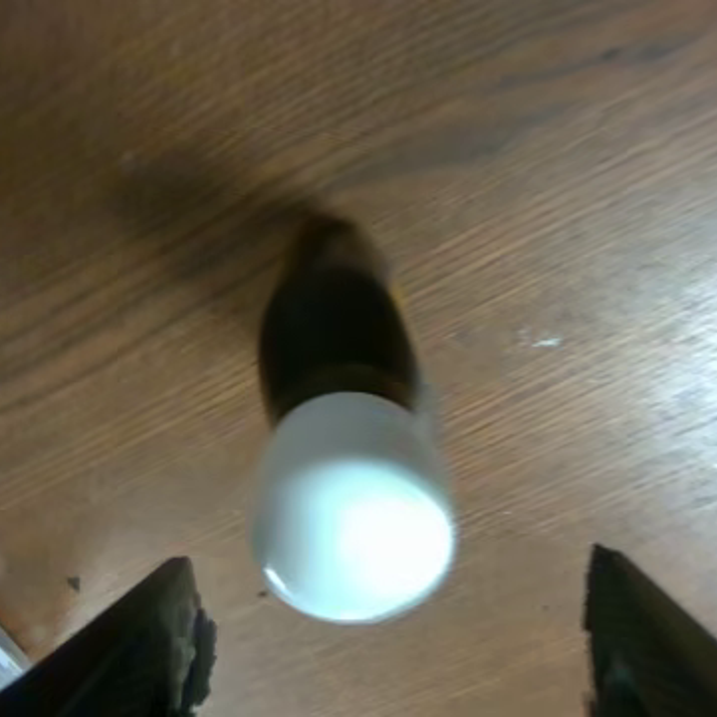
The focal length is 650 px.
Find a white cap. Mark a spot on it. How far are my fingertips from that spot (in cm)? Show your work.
Where the fingertips would meet: at (365, 593), depth ~ 9.5 cm
White cap: at (353, 530), depth ~ 8.9 cm
Ahead = object depth - fingertip depth = 8.9 - 9.5 = -0.6 cm
Right of the fingertips ~ -0.2 cm
Down from the fingertips ~ -1.1 cm
Distance = sqrt(ahead**2 + right**2 + down**2) = sqrt((-0.6)**2 + (-0.2)**2 + (-1.1)**2) = 1.3 cm
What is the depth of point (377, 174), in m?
0.181
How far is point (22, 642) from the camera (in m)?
0.239
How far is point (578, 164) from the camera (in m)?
0.181
